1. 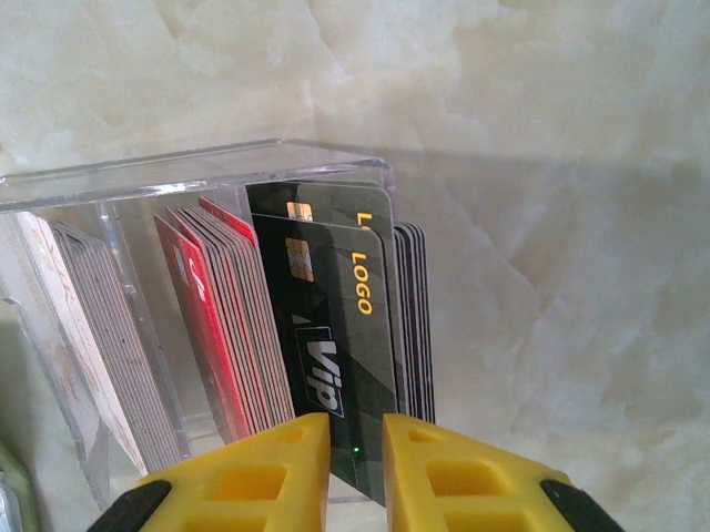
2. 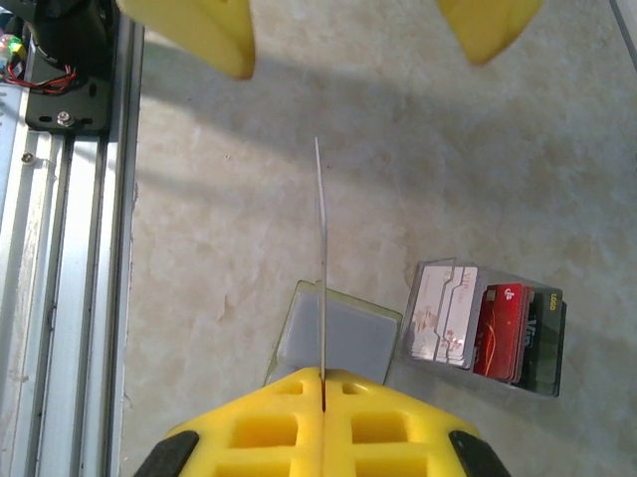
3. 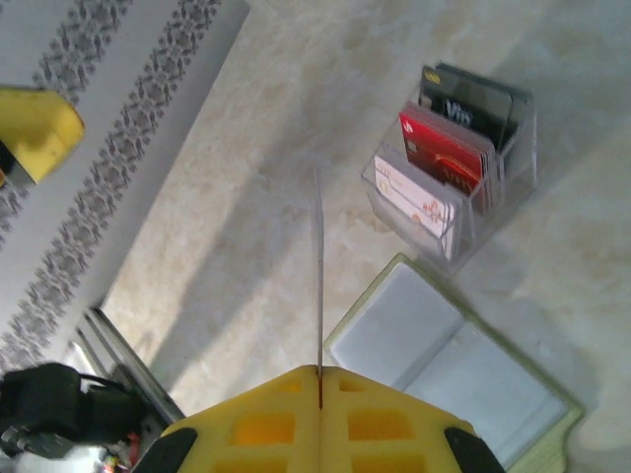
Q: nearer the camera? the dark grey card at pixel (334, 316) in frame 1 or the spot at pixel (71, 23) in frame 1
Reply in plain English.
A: Between the dark grey card at pixel (334, 316) in frame 1 and the spot at pixel (71, 23) in frame 1, the one more in the foreground is the dark grey card at pixel (334, 316) in frame 1.
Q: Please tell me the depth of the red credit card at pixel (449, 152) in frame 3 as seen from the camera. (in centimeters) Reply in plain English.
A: The estimated depth of the red credit card at pixel (449, 152) in frame 3 from the camera is 27.0 cm.
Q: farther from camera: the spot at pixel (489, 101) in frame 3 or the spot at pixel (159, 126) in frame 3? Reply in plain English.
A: Between the spot at pixel (489, 101) in frame 3 and the spot at pixel (159, 126) in frame 3, the one lying at greater depth is the spot at pixel (159, 126) in frame 3.
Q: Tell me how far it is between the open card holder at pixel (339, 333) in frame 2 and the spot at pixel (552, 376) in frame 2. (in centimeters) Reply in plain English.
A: Straight-line distance, the open card holder at pixel (339, 333) in frame 2 to the spot at pixel (552, 376) in frame 2: 18.3 cm.
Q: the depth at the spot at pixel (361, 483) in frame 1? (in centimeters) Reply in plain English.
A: The spot at pixel (361, 483) in frame 1 lies at roughly 12.3 cm from the camera.
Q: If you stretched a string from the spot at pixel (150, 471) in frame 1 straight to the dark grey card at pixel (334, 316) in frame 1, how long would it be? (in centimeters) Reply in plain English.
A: A straight line from the spot at pixel (150, 471) in frame 1 to the dark grey card at pixel (334, 316) in frame 1 would be 7.6 cm long.
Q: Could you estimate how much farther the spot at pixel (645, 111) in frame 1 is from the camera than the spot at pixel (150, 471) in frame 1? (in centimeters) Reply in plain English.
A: From the camera, the spot at pixel (645, 111) in frame 1 is more distant than the spot at pixel (150, 471) in frame 1 by 4.1 cm.
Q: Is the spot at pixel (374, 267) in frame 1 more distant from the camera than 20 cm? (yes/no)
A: no
